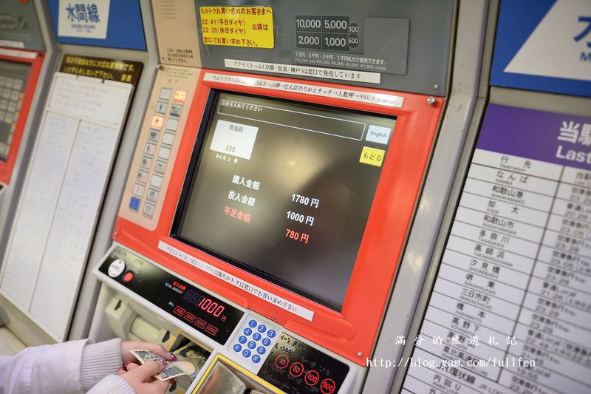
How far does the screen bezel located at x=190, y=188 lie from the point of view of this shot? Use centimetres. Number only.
97.7

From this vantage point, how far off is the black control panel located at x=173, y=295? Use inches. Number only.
36.3

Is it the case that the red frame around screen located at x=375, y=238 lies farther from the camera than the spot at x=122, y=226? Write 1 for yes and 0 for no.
0

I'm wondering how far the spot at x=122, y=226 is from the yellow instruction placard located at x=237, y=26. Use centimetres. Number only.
39.5

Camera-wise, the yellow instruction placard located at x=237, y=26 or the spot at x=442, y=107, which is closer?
spot at x=442, y=107

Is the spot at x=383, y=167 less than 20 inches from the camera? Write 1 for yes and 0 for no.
0

